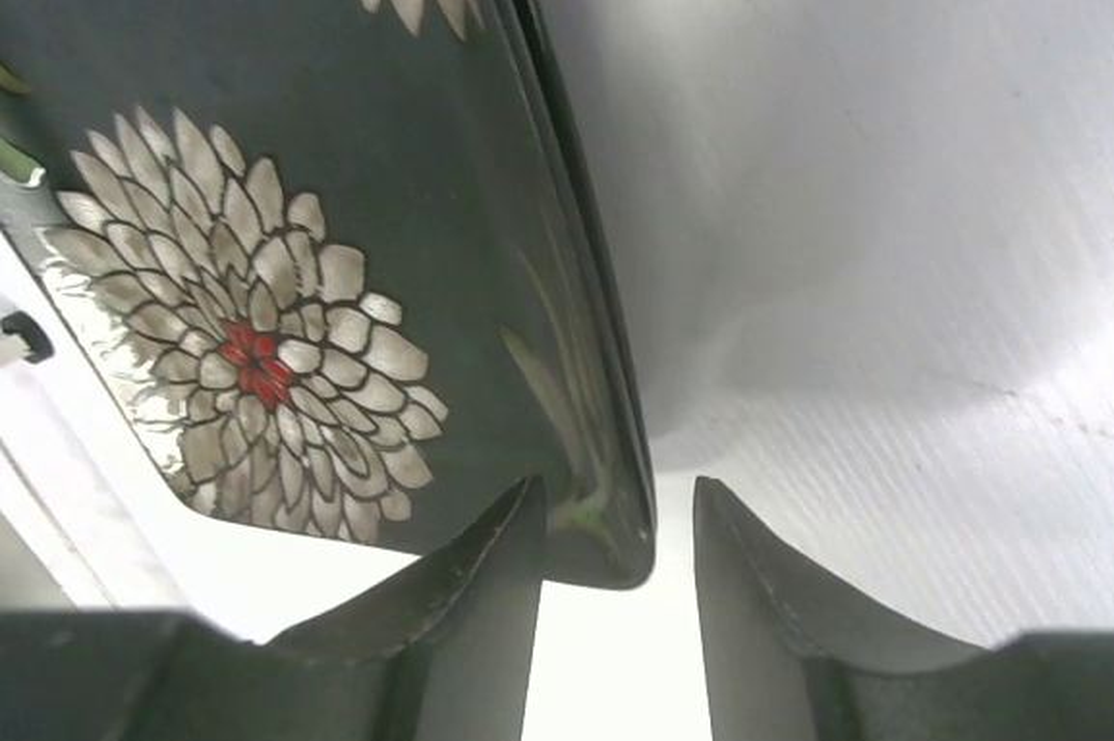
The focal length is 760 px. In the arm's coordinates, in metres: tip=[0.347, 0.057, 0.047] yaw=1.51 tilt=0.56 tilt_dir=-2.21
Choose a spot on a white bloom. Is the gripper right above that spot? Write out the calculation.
White bloom: pixel (280, 369)
Where the gripper would land: (658, 444)
Gap right in the image ≈ -0.133 m
Gap up in the image ≈ -0.021 m, ignoring height (the point only appears above the landing spot because of the viewpoint)
Image right, in the arm's axes = (cos(yaw), sin(yaw)) = (cos(1.51), sin(1.51)) = (0.061, 0.998)
Image up, in the arm's axes = (-sin(yaw), cos(yaw)) = (-0.998, 0.061)
Move = gap right * image right + gap up * image up = -0.133 * (0.061, 0.998) + (-0.021) * (-0.998, 0.061) = (0.013, -0.134) m
Goal = tip + move = (0.347, 0.057) + (0.013, -0.134) = (0.360, -0.077) m
Distance to move = sqrt(0.013^2 + (-0.134)^2) = 0.135 m
Lined up (within 0.02 m)? 0.135 >= 0.02, so no
